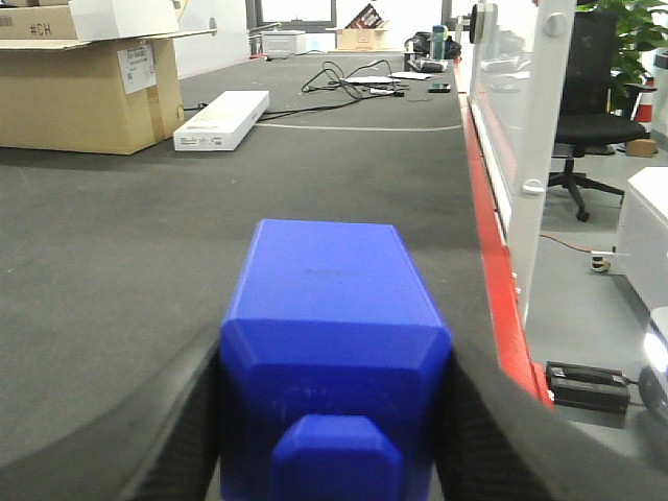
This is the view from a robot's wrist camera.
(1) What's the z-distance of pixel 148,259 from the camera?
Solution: About 71.0 centimeters.
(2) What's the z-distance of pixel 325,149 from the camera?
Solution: About 121.5 centimeters.
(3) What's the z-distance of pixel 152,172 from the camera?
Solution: About 107.8 centimeters.
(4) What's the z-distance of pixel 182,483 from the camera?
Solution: About 8.2 centimeters.
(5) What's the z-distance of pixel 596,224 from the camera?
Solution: About 278.6 centimeters.
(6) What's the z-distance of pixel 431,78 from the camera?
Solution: About 227.8 centimeters.
